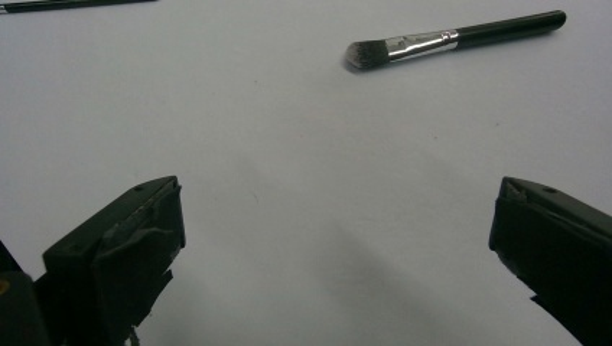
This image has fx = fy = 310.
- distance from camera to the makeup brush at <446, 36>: 19.5 cm
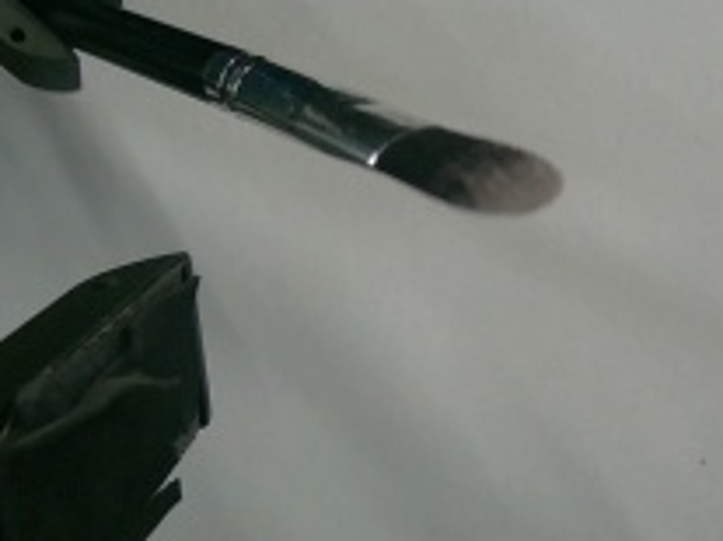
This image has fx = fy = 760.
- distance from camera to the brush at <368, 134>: 12.4 cm
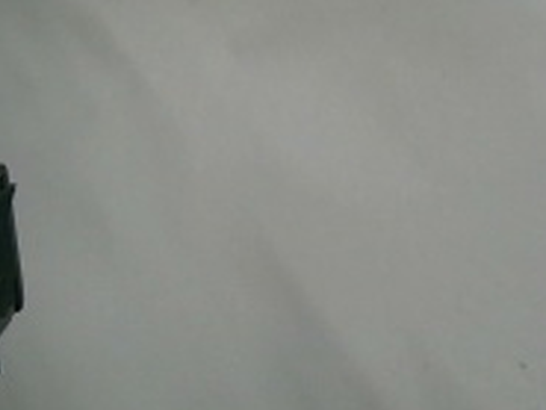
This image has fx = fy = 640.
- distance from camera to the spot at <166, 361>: 19.1 cm
